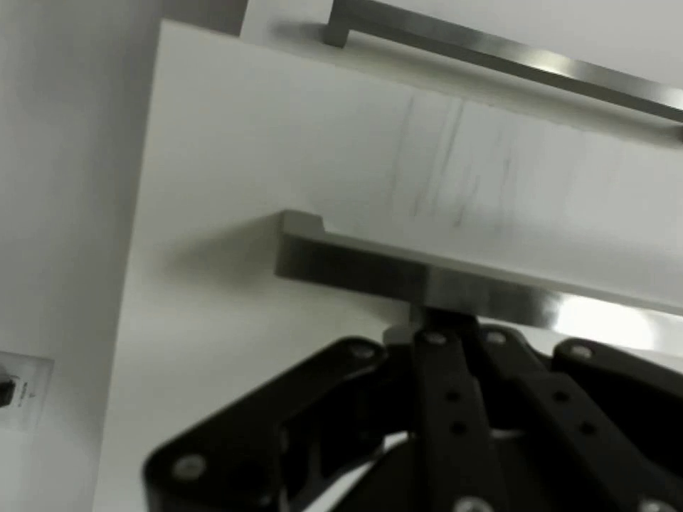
the surface at [415, 368] ↔ the surface at [478, 401] distance - 17 millimetres.
camera proximity the surface at [470, 395] vs the surface at [89, 295] - The surface at [470, 395].
the surface at [465, 270] to the surface at [76, 276] dist - 528 millimetres.
direct distance the surface at [470, 395]–the surface at [89, 295] - 546 millimetres.
measured depth of the surface at [465, 270] - 133 millimetres.
farthest of the surface at [76, 276] and the surface at [314, 446] - The surface at [76, 276].
the surface at [478, 401] z distance from camera - 96 millimetres.
distance from camera to the surface at [415, 368] - 110 millimetres.
